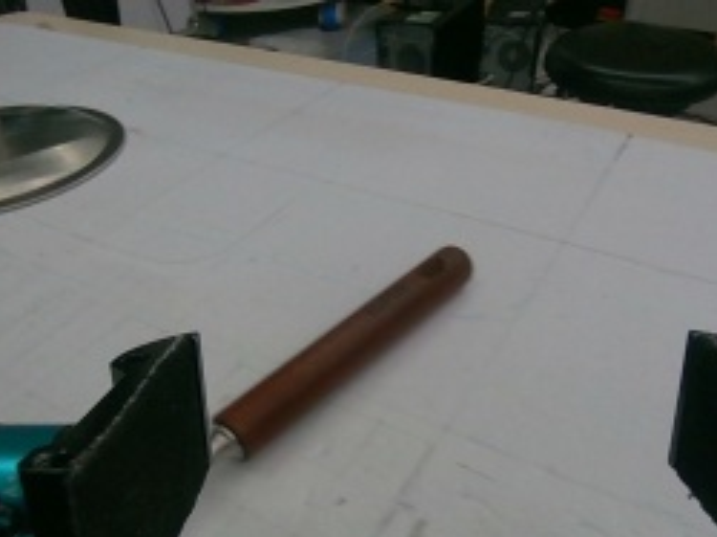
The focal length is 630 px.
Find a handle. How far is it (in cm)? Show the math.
Pixel: (331, 360)
Endpoints: (334, 330), (361, 366)
Apparent size = sqrt((361 - 334)^2 + (366 - 330)^2) = 45 px
Actual size ≈ 1.6 cm
Distance from the camera = focal length * actual size / apparent size = 630 * 1.6 / 45 = 22.4 cm
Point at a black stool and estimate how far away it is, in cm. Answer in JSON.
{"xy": [632, 64], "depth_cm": 101.6}
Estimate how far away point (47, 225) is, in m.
0.307
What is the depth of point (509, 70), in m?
1.650
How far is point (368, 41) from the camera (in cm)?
262.6
